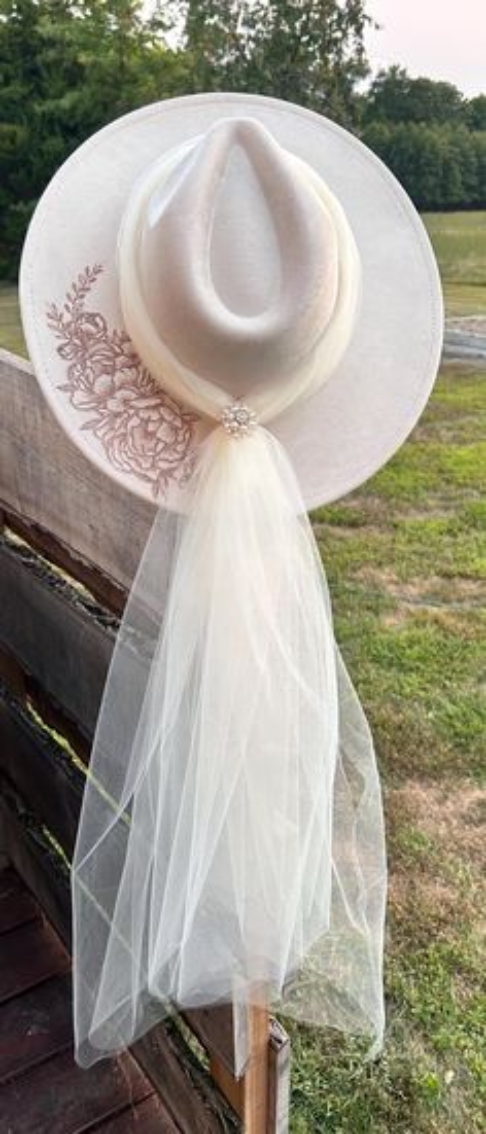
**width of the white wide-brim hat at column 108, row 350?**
Probably around 36.2 cm.

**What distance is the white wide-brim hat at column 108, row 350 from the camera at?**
I'd say 120.6 cm.

